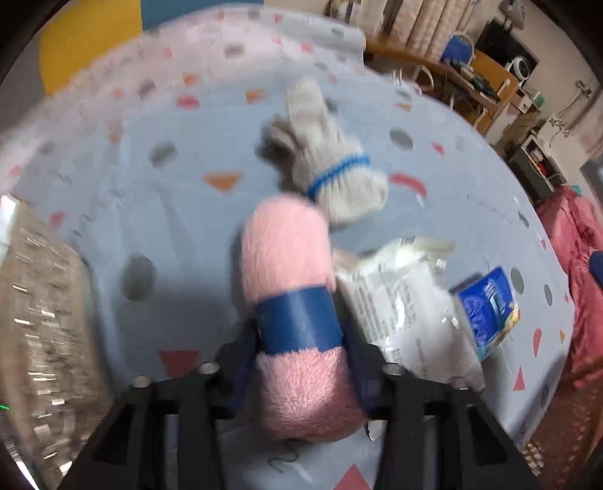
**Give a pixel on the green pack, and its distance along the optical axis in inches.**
Green pack not found.

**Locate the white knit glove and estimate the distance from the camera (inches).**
[330, 163], 5 inches

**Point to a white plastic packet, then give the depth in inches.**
[407, 302], 4 inches

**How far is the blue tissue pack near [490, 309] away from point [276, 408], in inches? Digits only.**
6

